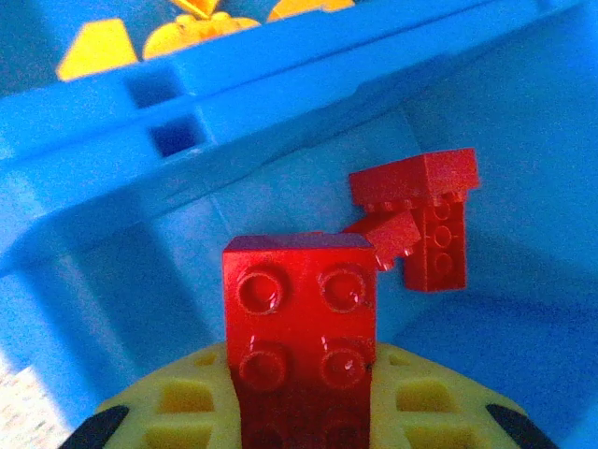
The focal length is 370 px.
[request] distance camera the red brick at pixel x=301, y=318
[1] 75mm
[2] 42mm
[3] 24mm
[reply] 1
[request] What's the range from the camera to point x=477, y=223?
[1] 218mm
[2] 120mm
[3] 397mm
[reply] 1
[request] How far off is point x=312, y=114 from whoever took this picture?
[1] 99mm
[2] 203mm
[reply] 1
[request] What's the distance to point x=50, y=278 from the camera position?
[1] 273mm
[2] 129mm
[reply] 2
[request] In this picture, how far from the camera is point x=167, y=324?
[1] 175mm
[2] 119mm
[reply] 1
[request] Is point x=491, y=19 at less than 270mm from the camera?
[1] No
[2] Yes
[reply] 2
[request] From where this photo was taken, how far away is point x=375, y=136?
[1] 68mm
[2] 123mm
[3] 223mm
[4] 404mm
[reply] 3
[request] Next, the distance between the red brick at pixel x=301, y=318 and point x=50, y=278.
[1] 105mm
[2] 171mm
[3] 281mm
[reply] 1
